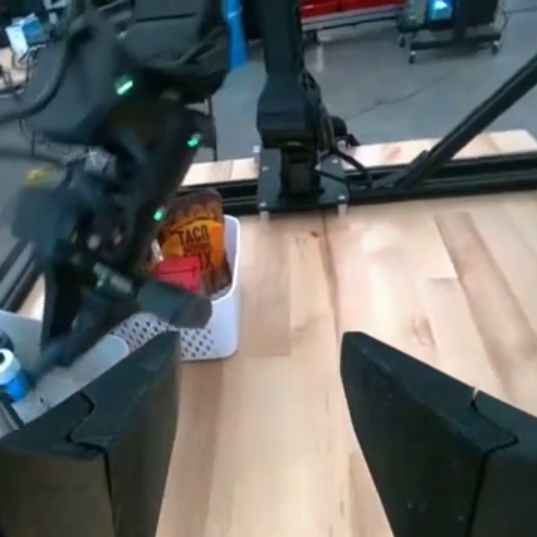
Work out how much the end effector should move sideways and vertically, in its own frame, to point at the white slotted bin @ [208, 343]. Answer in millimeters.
You'd move 23 millimeters to the left and 171 millimeters down.

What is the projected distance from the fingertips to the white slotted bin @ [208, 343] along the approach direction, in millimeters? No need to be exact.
324 millimeters more.

